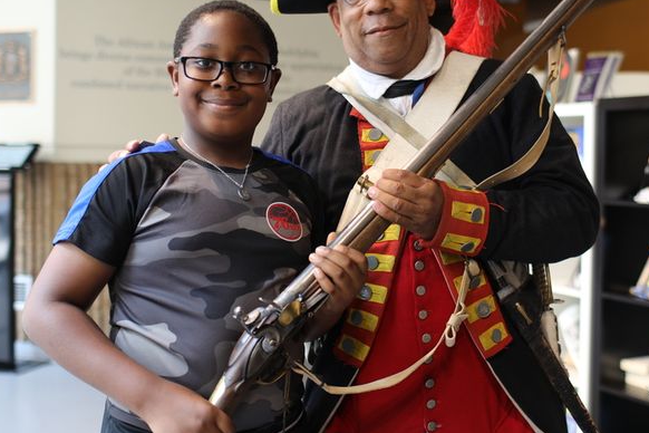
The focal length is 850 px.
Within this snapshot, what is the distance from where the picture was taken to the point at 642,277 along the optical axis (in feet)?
11.7

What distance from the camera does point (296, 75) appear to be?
6375 mm

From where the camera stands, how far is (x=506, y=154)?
1554 millimetres

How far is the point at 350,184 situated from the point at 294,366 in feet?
1.34

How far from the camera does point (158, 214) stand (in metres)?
1.30

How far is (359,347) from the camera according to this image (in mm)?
1511

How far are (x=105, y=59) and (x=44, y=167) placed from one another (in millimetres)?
863

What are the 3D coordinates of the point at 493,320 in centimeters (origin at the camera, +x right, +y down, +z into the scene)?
(30, 19, 151)

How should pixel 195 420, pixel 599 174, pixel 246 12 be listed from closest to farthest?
pixel 195 420
pixel 246 12
pixel 599 174

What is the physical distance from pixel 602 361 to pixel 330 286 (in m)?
2.74

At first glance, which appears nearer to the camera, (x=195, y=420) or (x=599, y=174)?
(x=195, y=420)

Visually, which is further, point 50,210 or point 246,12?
point 50,210

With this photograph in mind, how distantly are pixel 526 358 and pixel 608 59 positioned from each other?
268 cm

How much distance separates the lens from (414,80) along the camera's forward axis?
1578 millimetres

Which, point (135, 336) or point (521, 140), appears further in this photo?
point (521, 140)

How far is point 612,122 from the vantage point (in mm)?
3641

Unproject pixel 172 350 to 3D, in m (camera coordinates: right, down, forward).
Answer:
(-0.23, 0.20, 1.27)

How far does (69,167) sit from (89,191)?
481 centimetres

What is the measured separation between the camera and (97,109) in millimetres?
5922

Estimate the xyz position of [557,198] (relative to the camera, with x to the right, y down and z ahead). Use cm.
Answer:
(40, -3, 146)

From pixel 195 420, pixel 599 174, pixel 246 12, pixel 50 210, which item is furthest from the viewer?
pixel 50 210

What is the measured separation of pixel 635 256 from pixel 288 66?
3383 mm

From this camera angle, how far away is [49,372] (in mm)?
5533
